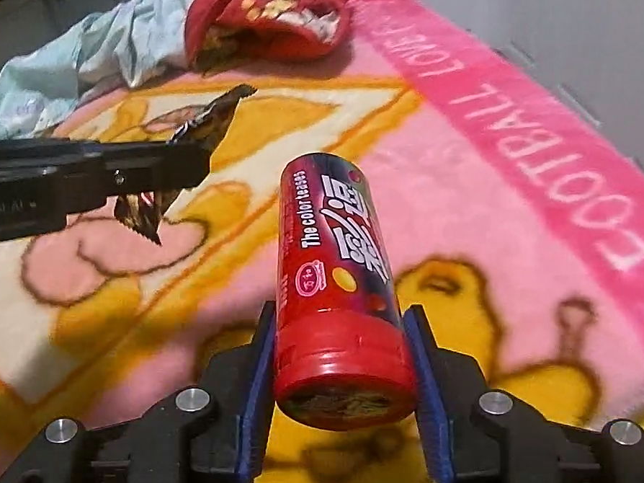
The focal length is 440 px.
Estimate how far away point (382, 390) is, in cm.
8.8
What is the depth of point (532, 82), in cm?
39.3
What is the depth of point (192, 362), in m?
0.22
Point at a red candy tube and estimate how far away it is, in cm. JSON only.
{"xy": [345, 373], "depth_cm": 8.5}
